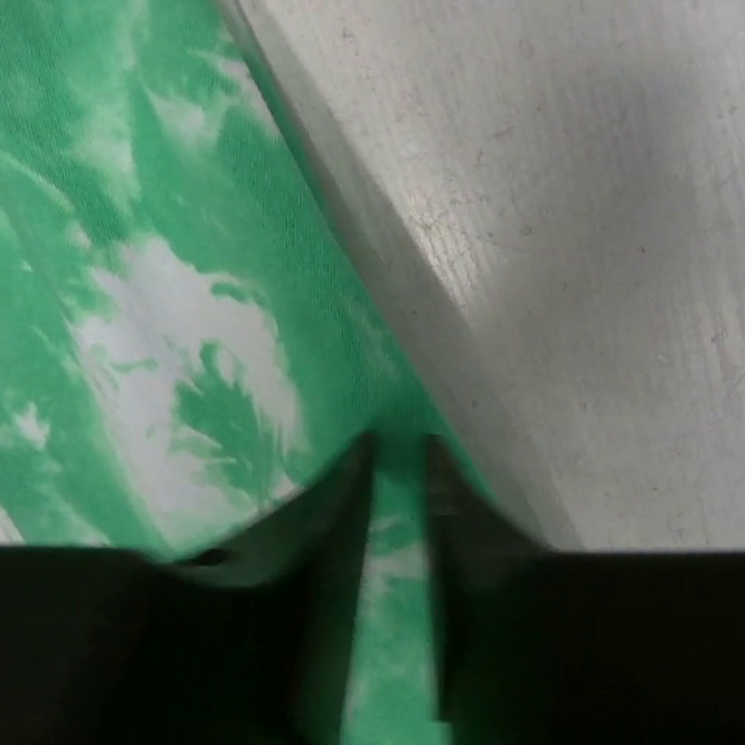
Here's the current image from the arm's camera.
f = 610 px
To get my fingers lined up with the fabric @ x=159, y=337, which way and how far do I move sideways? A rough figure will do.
3 inches to the left

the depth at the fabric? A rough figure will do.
7 inches

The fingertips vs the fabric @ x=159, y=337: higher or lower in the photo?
lower

